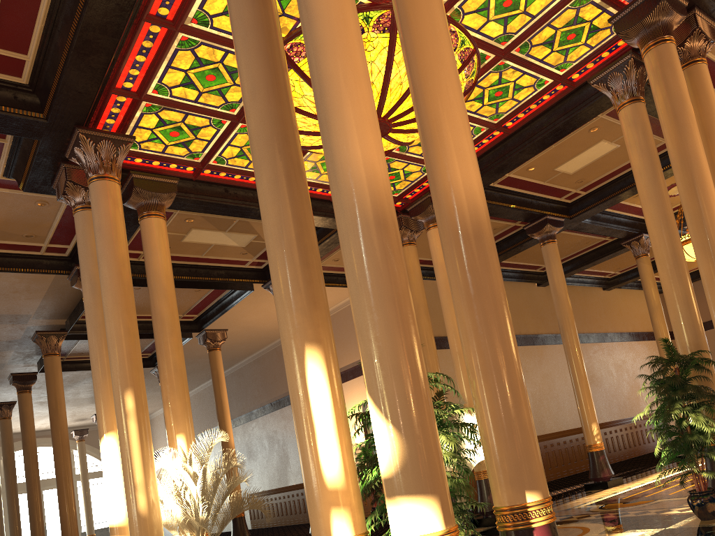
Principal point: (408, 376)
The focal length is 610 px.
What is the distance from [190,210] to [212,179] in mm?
668

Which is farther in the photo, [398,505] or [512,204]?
[512,204]

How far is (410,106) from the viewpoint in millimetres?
7646

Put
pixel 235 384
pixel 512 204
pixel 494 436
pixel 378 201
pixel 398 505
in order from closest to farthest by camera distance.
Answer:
pixel 398 505 → pixel 378 201 → pixel 494 436 → pixel 512 204 → pixel 235 384

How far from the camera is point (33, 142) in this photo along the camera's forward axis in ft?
24.2

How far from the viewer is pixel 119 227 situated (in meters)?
7.30

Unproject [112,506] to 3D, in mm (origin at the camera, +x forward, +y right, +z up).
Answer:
(7371, -3539, -1582)

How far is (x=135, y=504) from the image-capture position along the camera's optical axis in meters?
6.74

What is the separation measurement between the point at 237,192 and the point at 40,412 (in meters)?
20.1

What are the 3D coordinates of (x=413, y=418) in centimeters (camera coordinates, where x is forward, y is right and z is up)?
(319, 4, -22)

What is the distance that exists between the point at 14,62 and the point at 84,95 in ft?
2.28

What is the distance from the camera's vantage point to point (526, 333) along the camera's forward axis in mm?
18166

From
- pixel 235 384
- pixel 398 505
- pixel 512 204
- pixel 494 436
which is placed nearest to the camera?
pixel 398 505

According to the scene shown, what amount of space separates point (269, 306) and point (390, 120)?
391 inches

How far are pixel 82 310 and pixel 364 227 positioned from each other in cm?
1213

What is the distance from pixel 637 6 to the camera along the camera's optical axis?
6864mm

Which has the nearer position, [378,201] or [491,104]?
[378,201]

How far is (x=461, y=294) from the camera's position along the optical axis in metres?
3.87

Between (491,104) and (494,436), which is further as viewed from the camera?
(491,104)

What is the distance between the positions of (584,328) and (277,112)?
1747 cm

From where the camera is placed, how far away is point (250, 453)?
23071mm

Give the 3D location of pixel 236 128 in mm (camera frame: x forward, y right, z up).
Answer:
(8263, -2347, 3368)

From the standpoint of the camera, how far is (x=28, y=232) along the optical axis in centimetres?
996
